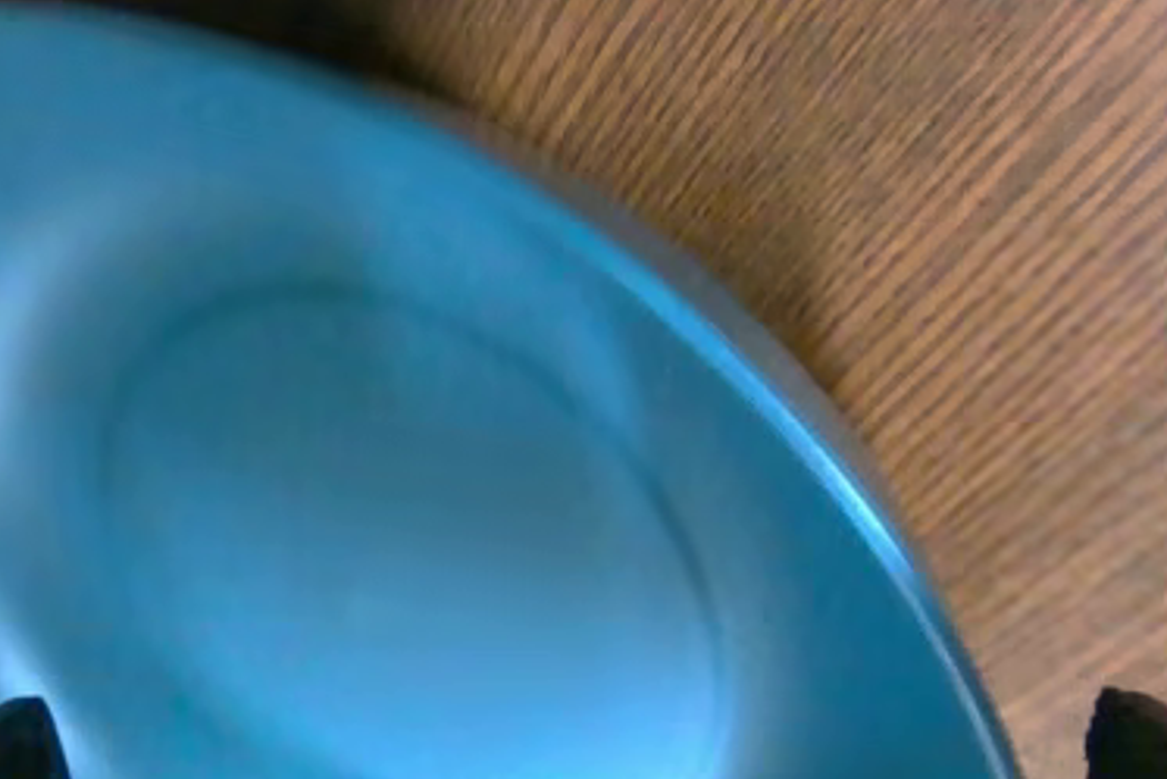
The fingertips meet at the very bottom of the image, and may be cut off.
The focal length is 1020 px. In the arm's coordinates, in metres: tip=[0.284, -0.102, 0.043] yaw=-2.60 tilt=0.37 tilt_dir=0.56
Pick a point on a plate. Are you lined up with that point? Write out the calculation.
Plate: at (198, 417)
Where the gripper would land: (686, 499)
Error right in the picture ≈ -0.081 m
Error up in the picture ≈ -0.005 m (measured in the arm's xy plane; from this camera angle, the point appears above the landing spot)
Picture right, in the arm's axes = (cos(yaw), sin(yaw)) = (cos(-2.60), sin(-2.60)) = (-0.857, -0.516)
Picture up, in the arm's axes = (-sin(yaw), cos(yaw)) = (0.516, -0.857)
Move = error right × picture right + error up × picture up = -0.081 × (-0.857, -0.516) + (-0.005) × (0.516, -0.857) = (0.067, 0.046) m
New position = tip + move = (0.284, -0.102) + (0.067, 0.046) = (0.351, -0.056) m
Distance to move = √(0.067² + 0.046²) = 0.081 m
Lined up (within 0.02 m)? 0.081 ≥ 0.02, so no
